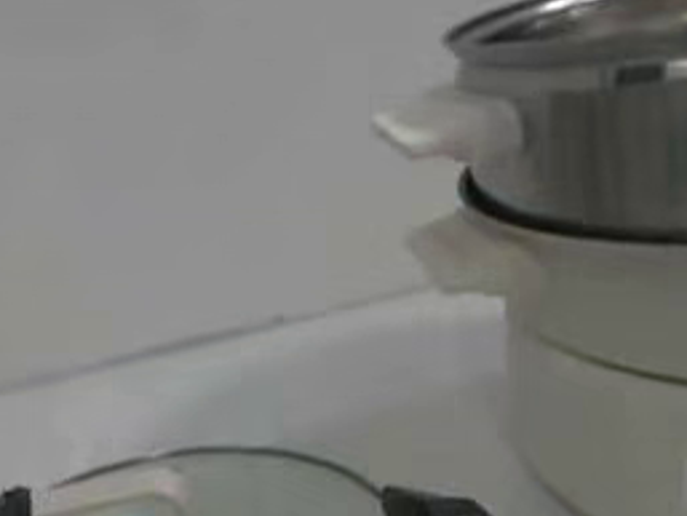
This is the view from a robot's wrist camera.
* **sensor-to-spot at 498,469 distance:** 48 centimeters.
* **farther item, the spot at 354,132 vs the spot at 632,284:** The spot at 354,132.
* **the spot at 498,469 → the spot at 354,132 length:** 31 centimeters.
* **Distance (the spot at 36,466, the spot at 632,284):** 40 centimeters.
* **the spot at 1,474 distance to camera:** 56 centimeters.
* **the spot at 36,466 depth value:** 56 centimeters.
